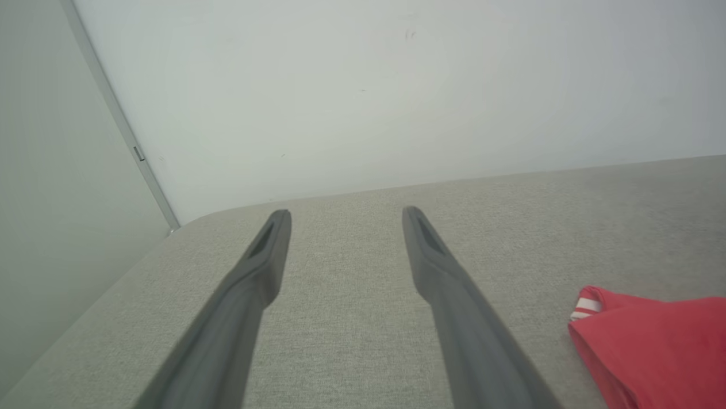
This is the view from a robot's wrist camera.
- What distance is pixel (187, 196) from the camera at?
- 74.1 centimetres
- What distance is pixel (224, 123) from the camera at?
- 64.1 centimetres
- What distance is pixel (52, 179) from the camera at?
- 47.3 centimetres
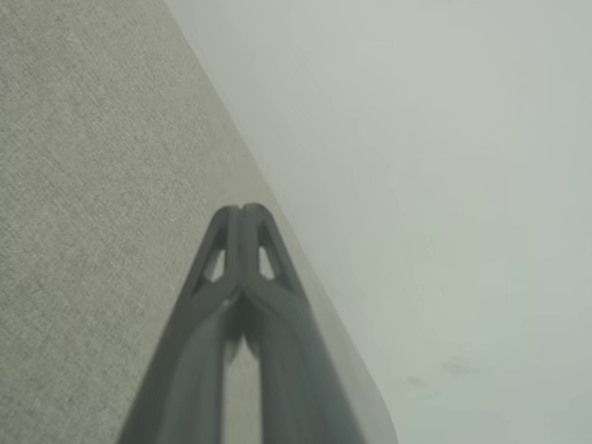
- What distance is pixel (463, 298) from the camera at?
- 85.2 centimetres
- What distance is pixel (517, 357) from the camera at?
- 94.1 centimetres
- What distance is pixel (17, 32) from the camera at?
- 19.1 centimetres
